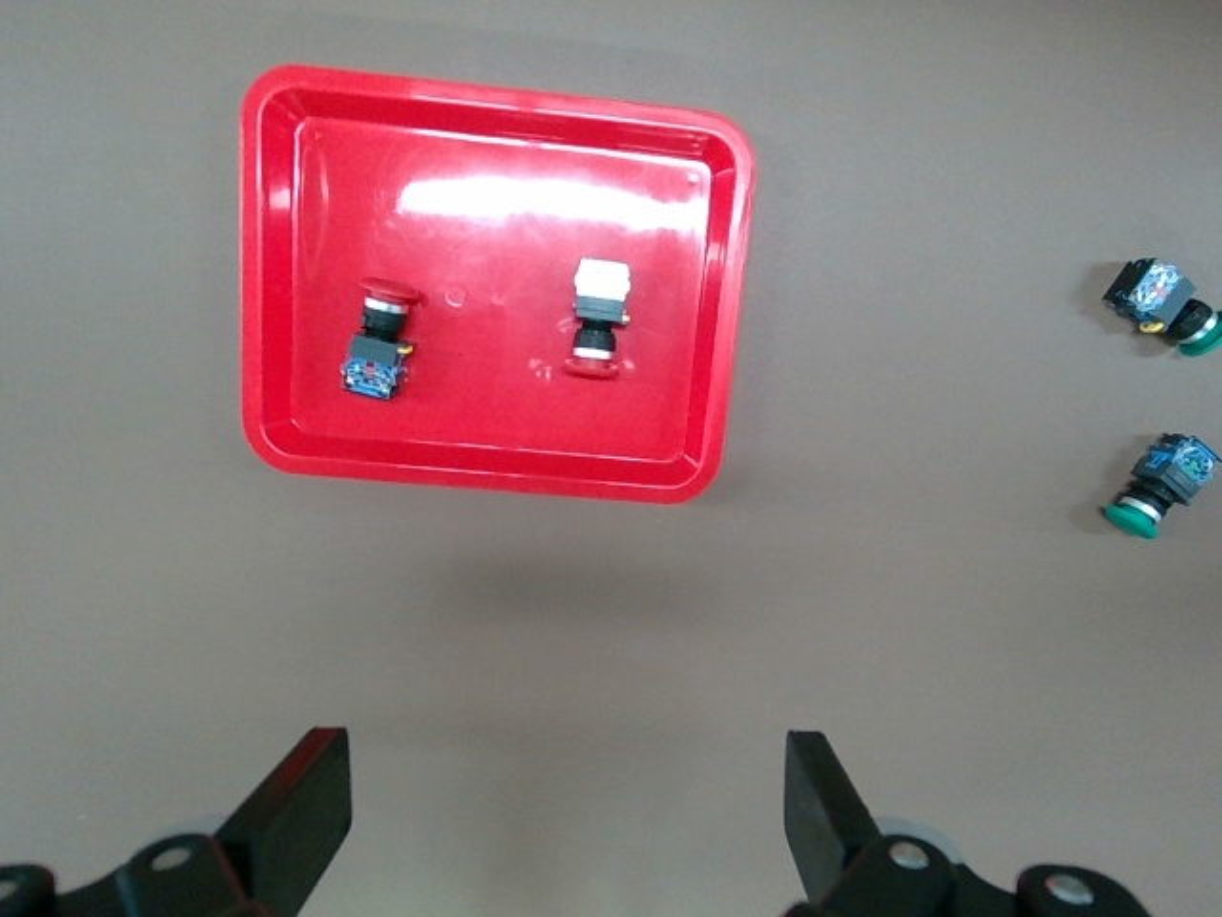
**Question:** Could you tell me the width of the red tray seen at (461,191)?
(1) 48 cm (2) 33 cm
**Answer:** 2

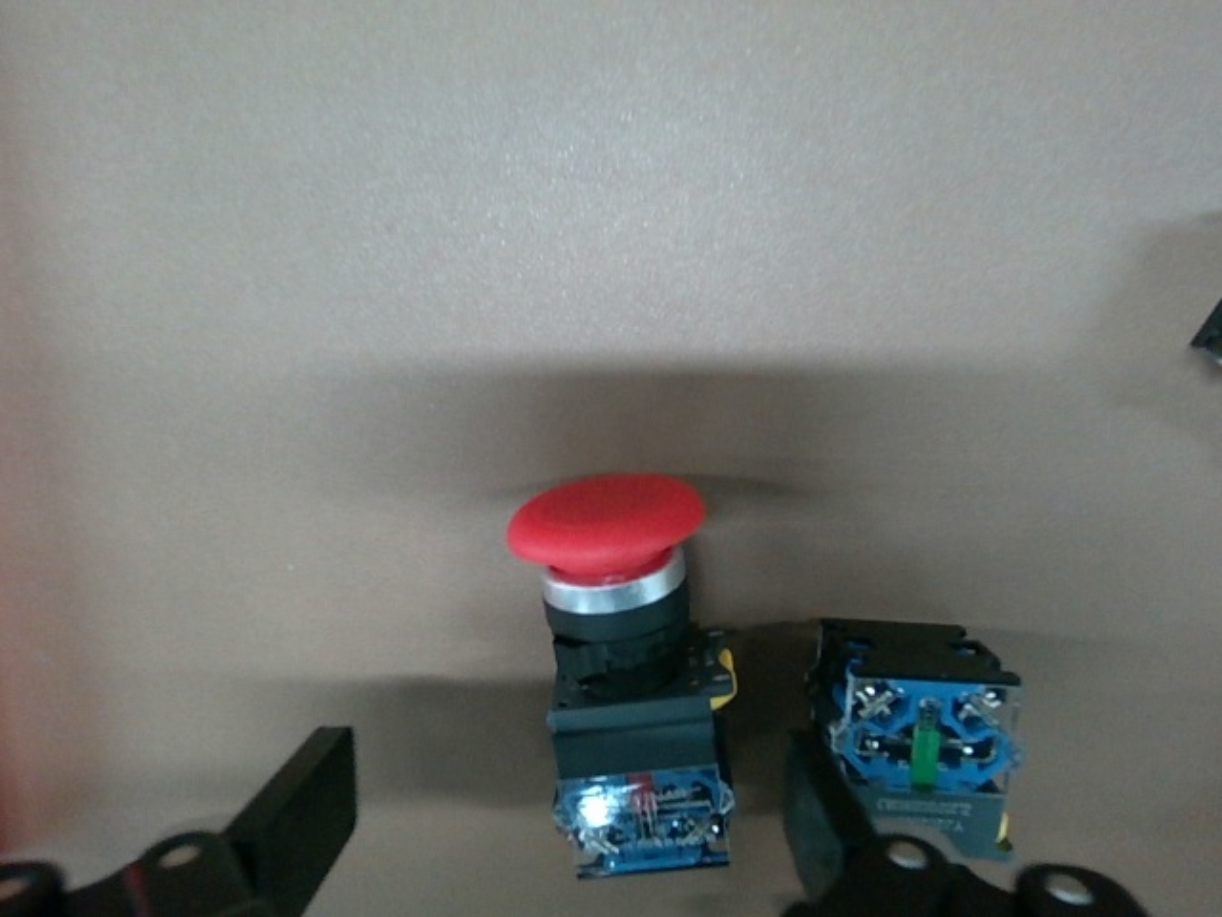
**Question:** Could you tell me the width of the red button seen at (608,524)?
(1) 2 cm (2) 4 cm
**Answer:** 2

